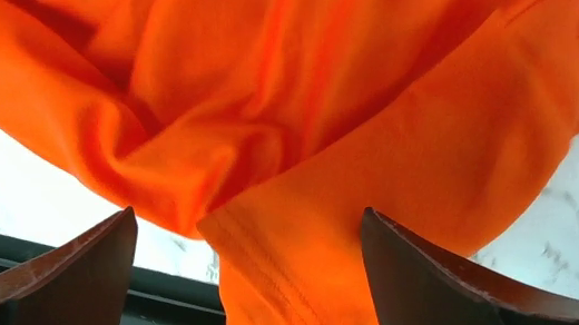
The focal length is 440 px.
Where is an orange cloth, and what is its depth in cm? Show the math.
Position in the image: (253, 68)
Edge pixels: (7, 132), (577, 132)
Span in the image = 577 − 7 = 570 px
Actual span ≈ 21.9 cm
Depth = focal length × actual span ÷ span in the image = 440 × 21.9 ÷ 570 = 16.9 cm
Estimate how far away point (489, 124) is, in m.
0.148
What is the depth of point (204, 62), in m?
0.174
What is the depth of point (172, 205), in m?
0.190
